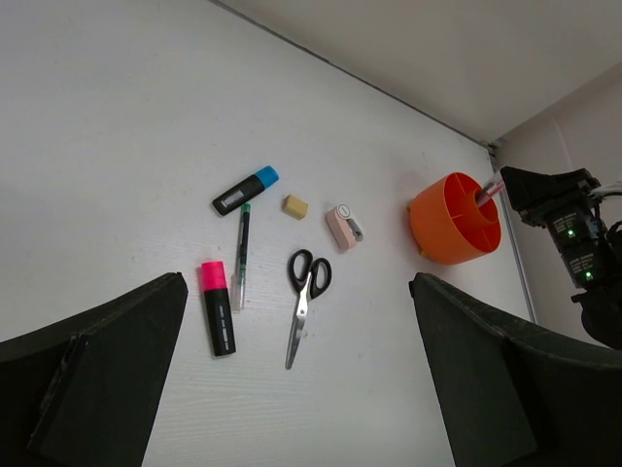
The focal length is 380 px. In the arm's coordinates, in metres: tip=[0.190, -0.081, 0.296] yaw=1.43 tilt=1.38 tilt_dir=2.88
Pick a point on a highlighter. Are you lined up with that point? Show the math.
Highlighter: at (217, 309)
Spot straight below the gripper: (151, 368)
Offset right in the picture ≈ 0.055 m
Offset up in the picture ≈ 0.063 m
Picture right, in the arm's axes = (cos(yaw), sin(yaw)) = (cos(1.43), sin(1.43)) = (0.140, 0.990)
Picture up, in the arm's axes = (-sin(yaw), cos(yaw)) = (-0.990, 0.140)
Move = offset right × picture right + offset up × picture up = 0.055 × (0.140, 0.990) + 0.063 × (-0.990, 0.140) = (-0.055, 0.063) m
Target = tip + move = (0.190, -0.081) + (-0.055, 0.063) = (0.135, -0.018) m
Length of the move = √((-0.055)² + 0.063²) = 0.084 m
Lined up (within 0.02 m)? 0.084 ≥ 0.02, so no
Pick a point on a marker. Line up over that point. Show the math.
Marker: at (245, 191)
Spot straight below the gripper: (151, 368)
Offset right in the picture ≈ 0.074 m
Offset up in the picture ≈ 0.223 m
Picture right, in the arm's axes = (cos(yaw), sin(yaw)) = (cos(1.43), sin(1.43)) = (0.140, 0.990)
Picture up, in the arm's axes = (-sin(yaw), cos(yaw)) = (-0.990, 0.140)
Move = offset right × picture right + offset up × picture up = 0.074 × (0.140, 0.990) + 0.223 × (-0.990, 0.140) = (-0.210, 0.104) m
Target = tip + move = (0.190, -0.081) + (-0.210, 0.104) = (-0.020, 0.023) m
Length of the move = √((-0.210)² + 0.104²) = 0.234 m
Lined up before moving (within 0.02 m)? 0.234 ≥ 0.02, so no
